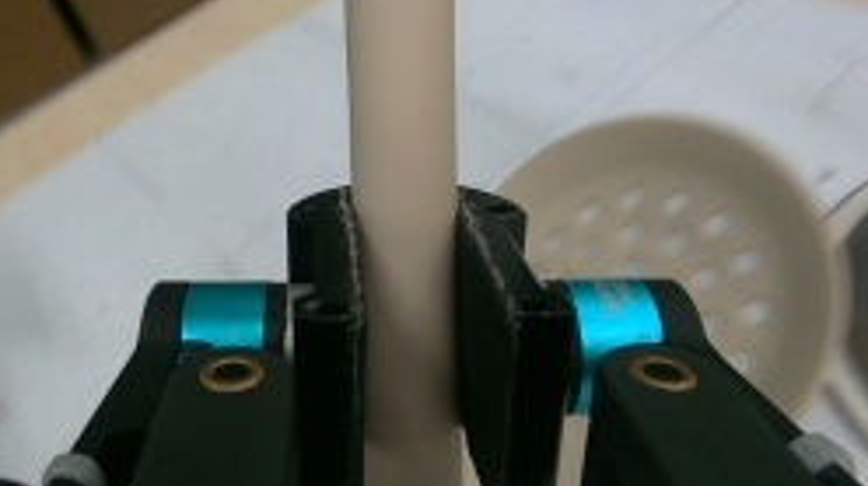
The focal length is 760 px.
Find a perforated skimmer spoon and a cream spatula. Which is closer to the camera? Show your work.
Perforated skimmer spoon: at (663, 218), depth ≈ 20.6 cm
Cream spatula: at (397, 19), depth ≈ 8.6 cm
Comparison: 8.6 < 20.6
Closer: cream spatula
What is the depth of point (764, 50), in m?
0.29
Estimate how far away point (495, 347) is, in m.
0.08
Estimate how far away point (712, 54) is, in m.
0.30
